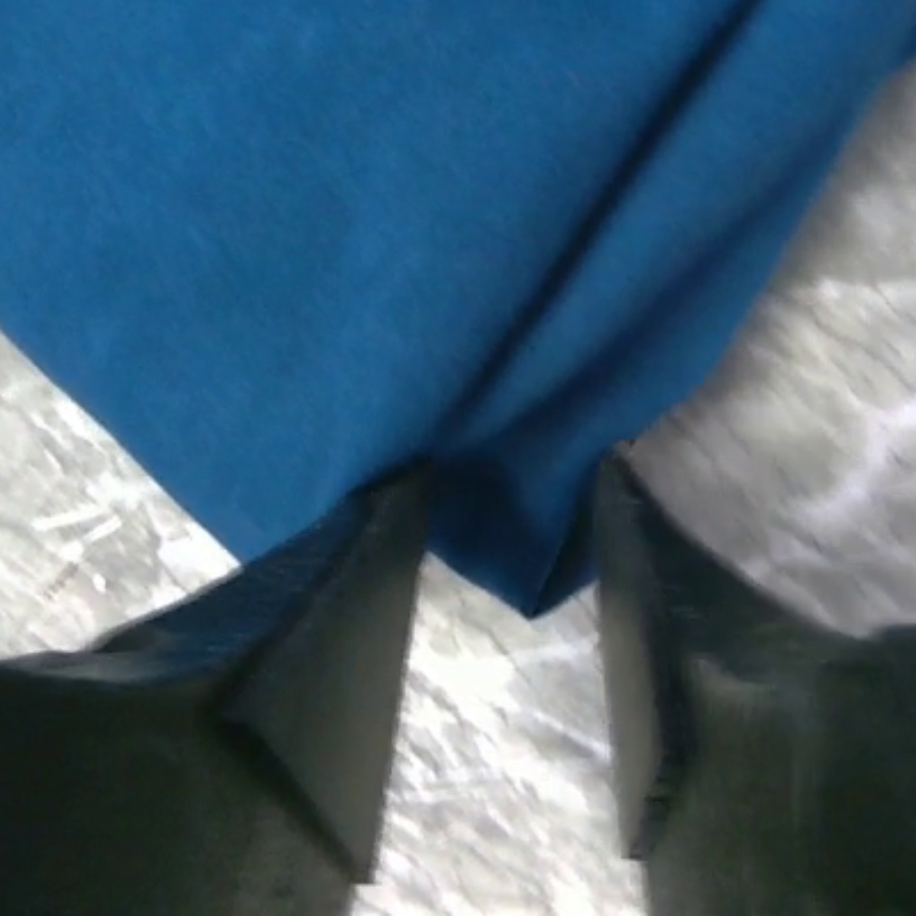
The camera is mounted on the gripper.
Operator: What's the sideways correction so the jaws line up with the cloth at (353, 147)? Use a full sentence.
Robot: The lateral offset of the cloth from the gripper fingertips is 1.8 cm left.
Operator: How far in front of the end effector tip, along its axis, is the cloth? Use a full sentence.
Robot: The remaining forward travel before the fingers are even with the cloth is 1.3 cm.
